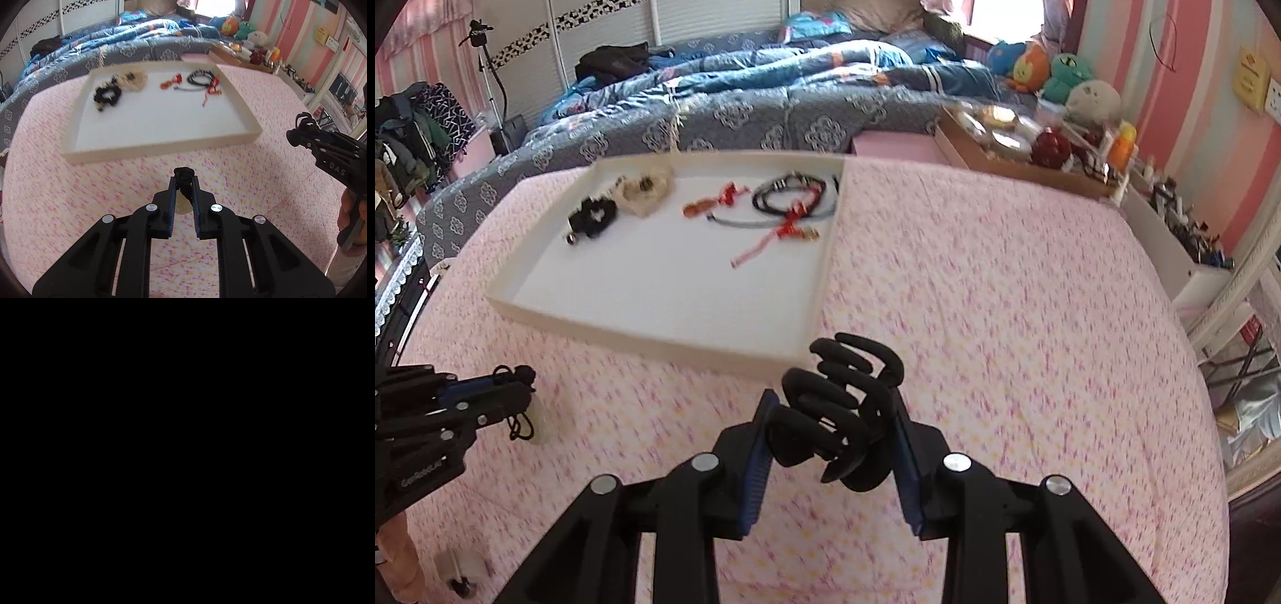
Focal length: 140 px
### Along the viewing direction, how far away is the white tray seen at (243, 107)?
The white tray seen at (243, 107) sits 26.7 cm from the camera.

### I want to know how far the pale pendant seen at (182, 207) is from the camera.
The photo places the pale pendant seen at (182, 207) at a depth of 12.0 cm.

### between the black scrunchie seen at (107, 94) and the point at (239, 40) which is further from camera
Comparing the point at (239, 40) and the black scrunchie seen at (107, 94), the more distant object is the point at (239, 40).

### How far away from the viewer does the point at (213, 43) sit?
The camera depth at the point at (213, 43) is 59.8 cm.

